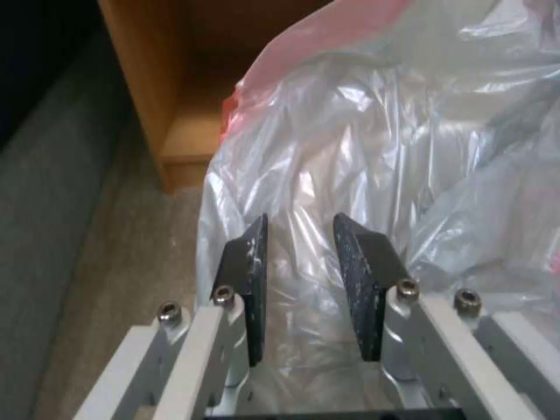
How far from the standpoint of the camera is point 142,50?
0.426m

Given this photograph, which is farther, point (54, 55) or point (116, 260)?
point (116, 260)

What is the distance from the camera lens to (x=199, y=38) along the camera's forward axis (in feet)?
2.175

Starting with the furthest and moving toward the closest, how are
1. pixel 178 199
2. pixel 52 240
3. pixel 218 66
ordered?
1. pixel 218 66
2. pixel 178 199
3. pixel 52 240

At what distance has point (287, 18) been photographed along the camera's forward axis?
658 mm

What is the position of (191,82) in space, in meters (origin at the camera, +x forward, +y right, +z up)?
(0.605, -0.187, 0.212)

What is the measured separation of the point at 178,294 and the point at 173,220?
11.2cm

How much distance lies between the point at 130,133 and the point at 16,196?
28.5 cm

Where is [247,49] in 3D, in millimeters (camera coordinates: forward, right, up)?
(674, -75, 295)

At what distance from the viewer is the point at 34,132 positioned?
0.376 metres

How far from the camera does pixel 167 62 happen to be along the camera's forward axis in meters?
0.510

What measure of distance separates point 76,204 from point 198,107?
24.8 cm

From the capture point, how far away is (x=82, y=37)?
17.33 inches

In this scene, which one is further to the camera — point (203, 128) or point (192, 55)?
point (192, 55)

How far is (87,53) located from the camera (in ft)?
1.573

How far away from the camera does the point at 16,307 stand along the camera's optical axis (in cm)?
34.6

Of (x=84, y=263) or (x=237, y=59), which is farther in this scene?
(x=237, y=59)

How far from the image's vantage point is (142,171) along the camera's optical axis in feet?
1.842

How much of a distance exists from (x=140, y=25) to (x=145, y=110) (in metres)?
0.092

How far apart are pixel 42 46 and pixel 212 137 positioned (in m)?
0.249

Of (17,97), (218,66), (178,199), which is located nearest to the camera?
(17,97)

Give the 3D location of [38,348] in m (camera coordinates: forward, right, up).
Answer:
(0.378, -0.321, -0.133)

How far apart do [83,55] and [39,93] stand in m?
0.129
